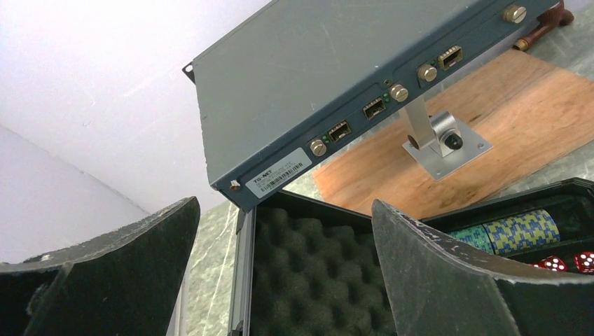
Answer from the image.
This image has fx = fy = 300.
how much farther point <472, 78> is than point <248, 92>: 28 centimeters
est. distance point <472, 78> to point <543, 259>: 35 centimeters
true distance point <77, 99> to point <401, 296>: 58 centimeters
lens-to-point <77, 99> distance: 49 centimeters
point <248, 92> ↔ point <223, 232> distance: 44 centimeters
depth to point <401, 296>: 11 centimeters
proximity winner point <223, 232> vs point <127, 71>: point <127, 71>
